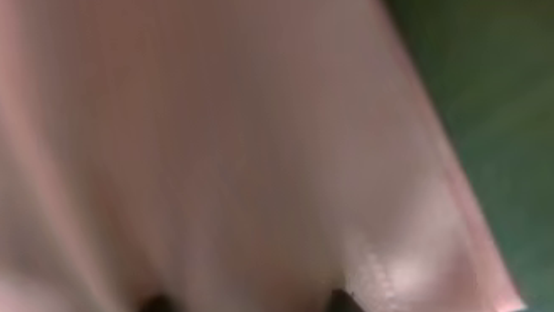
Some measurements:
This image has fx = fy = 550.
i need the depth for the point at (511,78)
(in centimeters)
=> It's roughly 8.6 cm from the lens.
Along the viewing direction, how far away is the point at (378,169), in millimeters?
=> The depth is 89 mm.
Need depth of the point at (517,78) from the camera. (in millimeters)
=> Roughly 87 mm.
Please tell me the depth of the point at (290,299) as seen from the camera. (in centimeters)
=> Roughly 9.5 cm from the viewpoint.
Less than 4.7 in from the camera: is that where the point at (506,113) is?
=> yes
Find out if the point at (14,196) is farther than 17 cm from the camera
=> no
